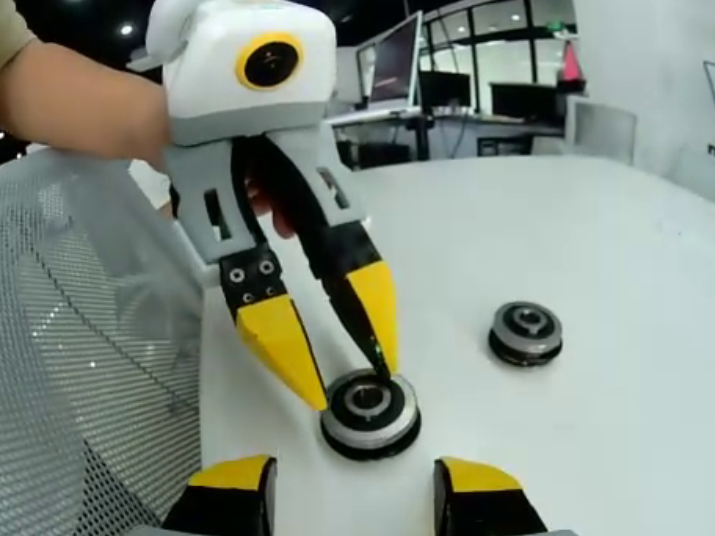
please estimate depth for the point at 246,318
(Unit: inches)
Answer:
4.6
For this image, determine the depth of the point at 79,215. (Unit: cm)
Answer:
19.6
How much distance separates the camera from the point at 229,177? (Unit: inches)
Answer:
5.3
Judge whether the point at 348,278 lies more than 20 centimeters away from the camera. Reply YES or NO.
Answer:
NO
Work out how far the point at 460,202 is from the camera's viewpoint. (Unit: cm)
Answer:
40.9
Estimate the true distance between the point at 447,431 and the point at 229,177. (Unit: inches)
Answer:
5.9
